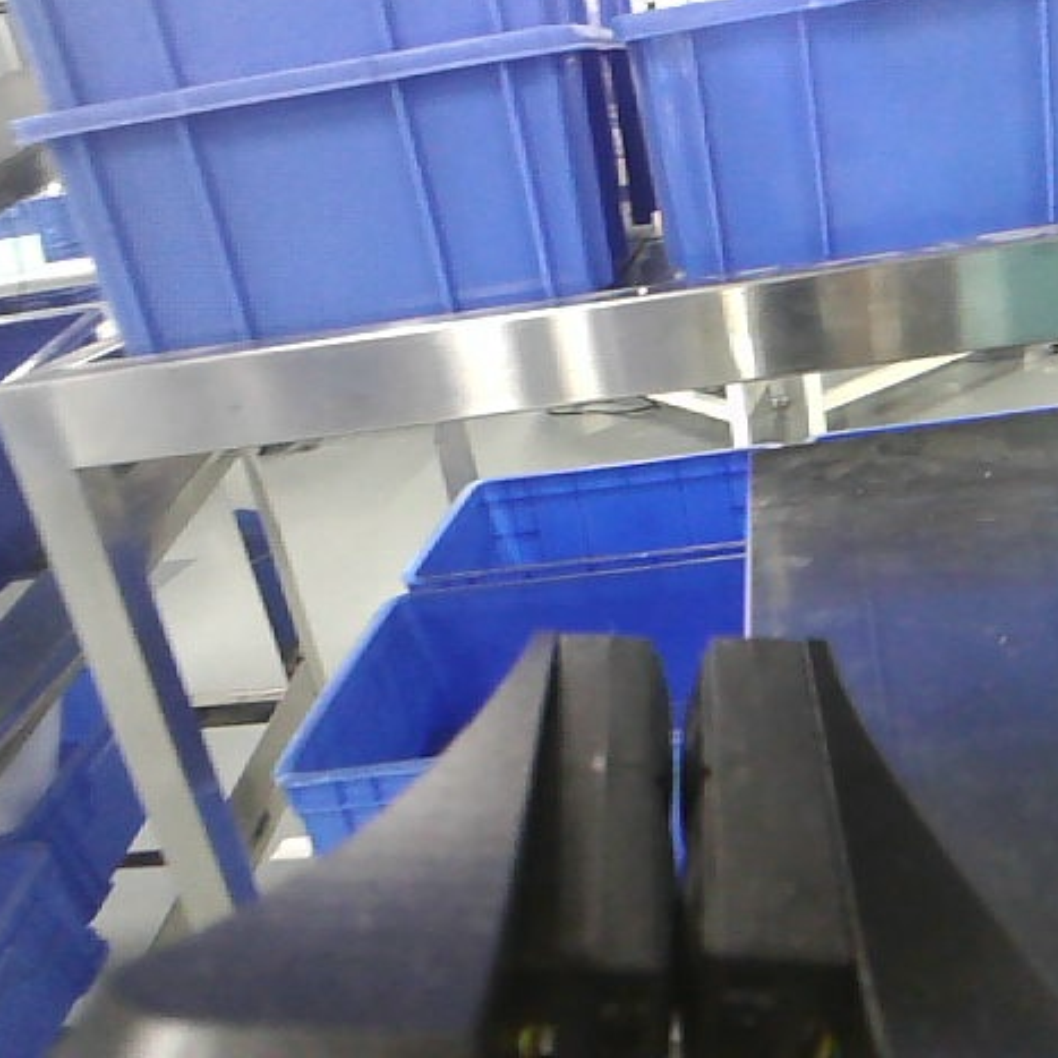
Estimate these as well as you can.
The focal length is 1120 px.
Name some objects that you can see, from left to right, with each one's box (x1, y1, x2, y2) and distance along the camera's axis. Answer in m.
1. blue plastic bin: [18, 27, 614, 353], 0.678 m
2. blue plastic bin: [276, 553, 745, 852], 1.163 m
3. blue plastic bin: [406, 451, 750, 589], 1.490 m

